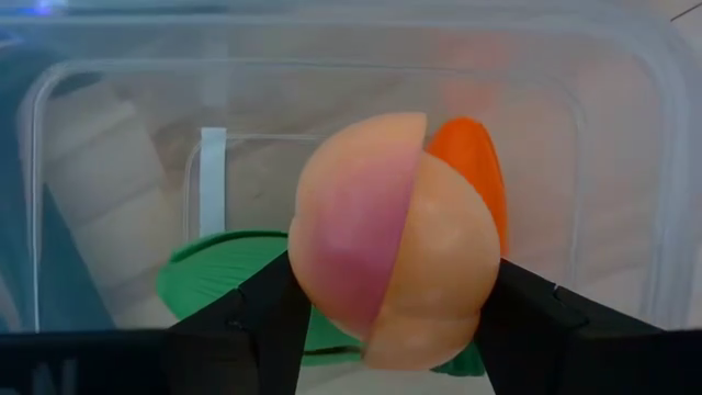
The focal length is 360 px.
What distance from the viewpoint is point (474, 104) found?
150 mm

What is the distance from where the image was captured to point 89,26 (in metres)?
0.164

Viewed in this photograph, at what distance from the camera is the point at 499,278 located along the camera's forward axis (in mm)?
80

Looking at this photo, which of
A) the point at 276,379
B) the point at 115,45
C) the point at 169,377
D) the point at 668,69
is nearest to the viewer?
the point at 169,377

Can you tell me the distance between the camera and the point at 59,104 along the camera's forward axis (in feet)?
0.551

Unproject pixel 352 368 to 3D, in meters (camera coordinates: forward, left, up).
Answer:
(0.164, 0.000, -0.077)

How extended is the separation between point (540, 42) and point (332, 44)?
0.087m

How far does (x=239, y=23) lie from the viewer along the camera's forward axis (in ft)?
0.517

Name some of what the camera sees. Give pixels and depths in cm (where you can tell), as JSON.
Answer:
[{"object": "orange carrot", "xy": [472, 165]}, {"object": "peach-coloured toy fruit", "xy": [383, 229], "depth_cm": 7.5}]

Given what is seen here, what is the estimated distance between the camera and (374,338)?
8.0 cm

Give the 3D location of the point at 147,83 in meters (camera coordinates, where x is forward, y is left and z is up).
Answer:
(0.164, 0.096, 0.054)

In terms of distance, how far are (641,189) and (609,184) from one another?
0.013 m

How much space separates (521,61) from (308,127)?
9.4cm

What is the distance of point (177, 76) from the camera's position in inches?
6.38

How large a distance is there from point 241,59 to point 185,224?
0.080 m

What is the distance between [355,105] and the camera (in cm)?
15.5

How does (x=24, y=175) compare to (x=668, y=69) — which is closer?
(x=668, y=69)

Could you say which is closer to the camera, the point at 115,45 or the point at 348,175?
the point at 348,175
